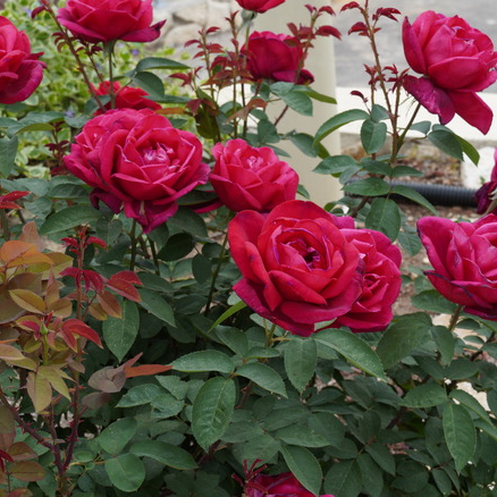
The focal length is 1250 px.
The camera is separated from the red rose at (137, 163) by 96.2 cm.
The estimated depth of point (219, 392) from the camera is 94.9 cm.
From where the picture was taken, point (114, 26) is about 109.0 cm away.
From the look of it, point (242, 167) is 99.5 cm from the camera.
The distance between the camera and point (491, 259) comes out to 95.2 cm.
